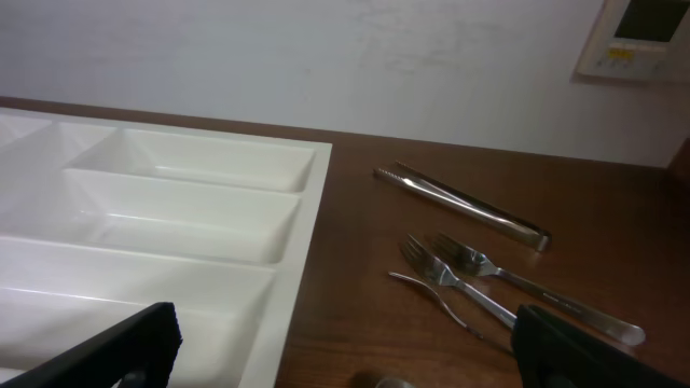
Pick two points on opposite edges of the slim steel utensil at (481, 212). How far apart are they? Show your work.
Actual size ≈ 18.4 cm
Edge pixels: (407, 178), (548, 243)
Size in the image = √((548 - 407)² + (243 - 178)²) = 155 px
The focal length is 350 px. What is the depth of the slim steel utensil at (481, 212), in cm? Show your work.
Distance from the camera = focal length · actual size / size in the image = 350 · 18.4 / 155 = 41.5 cm
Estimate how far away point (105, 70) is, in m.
0.582
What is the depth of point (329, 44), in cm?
54.4
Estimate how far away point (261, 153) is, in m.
0.434
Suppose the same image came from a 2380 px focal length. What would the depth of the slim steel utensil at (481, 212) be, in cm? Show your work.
Distance from the camera = focal length · actual size / size in the image = 2380 · 18.4 / 155 = 282.5 cm
